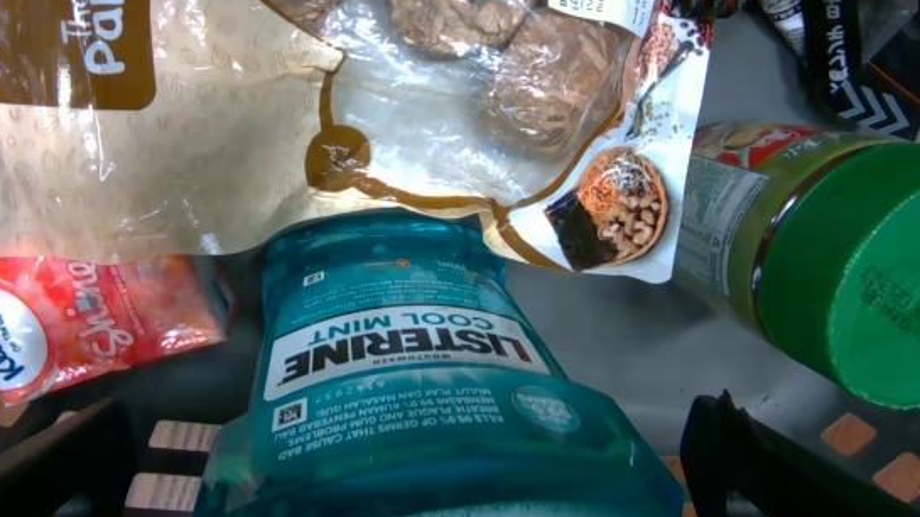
If one arm comes in from the left edge of the photo and another from the right, which arm is farther from the red packet at (63, 320), right or left?
Answer:
right
After rotating this photo by 360 degrees, is the red packet at (63, 320) to the right or left of the green-lidded jar at (812, 250)?
Answer:
left
